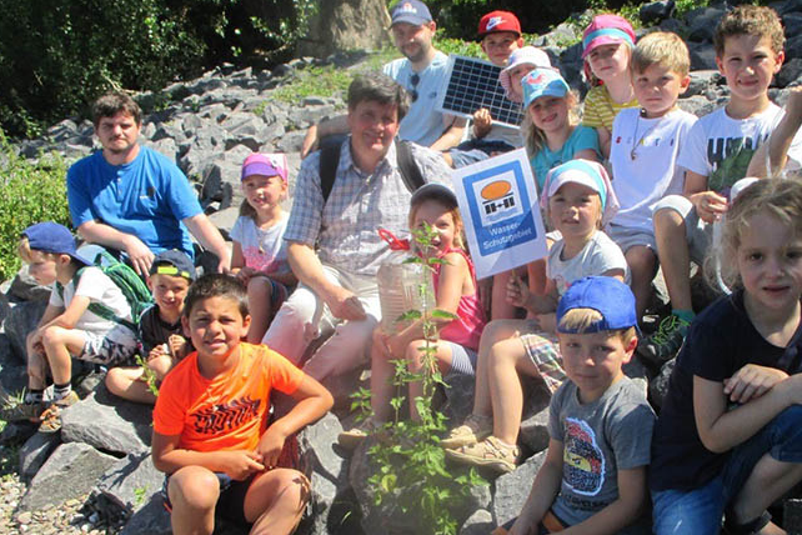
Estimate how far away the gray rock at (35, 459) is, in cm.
513.3
